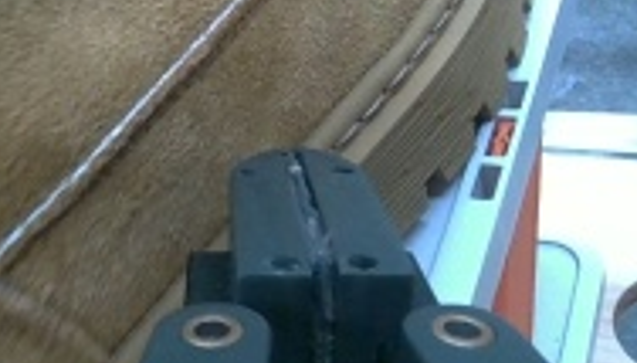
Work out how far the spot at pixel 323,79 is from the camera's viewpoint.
140 millimetres
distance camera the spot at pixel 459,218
151 millimetres
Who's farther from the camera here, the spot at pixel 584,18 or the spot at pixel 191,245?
The spot at pixel 584,18
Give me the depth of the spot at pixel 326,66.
140 millimetres
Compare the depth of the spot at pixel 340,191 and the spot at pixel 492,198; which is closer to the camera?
The spot at pixel 340,191
